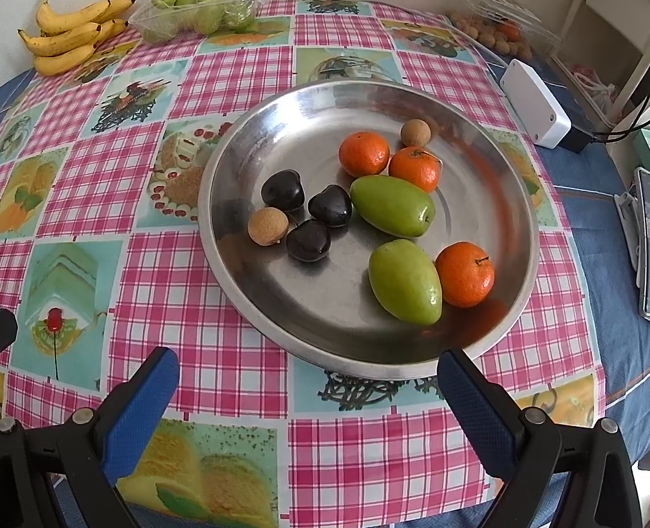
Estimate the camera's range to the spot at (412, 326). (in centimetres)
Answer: That's 18.4 cm.
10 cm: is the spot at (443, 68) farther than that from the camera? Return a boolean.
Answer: True
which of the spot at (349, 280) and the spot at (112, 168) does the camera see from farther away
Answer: The spot at (112, 168) is further away.
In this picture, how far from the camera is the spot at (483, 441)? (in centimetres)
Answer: About 7.0 cm.
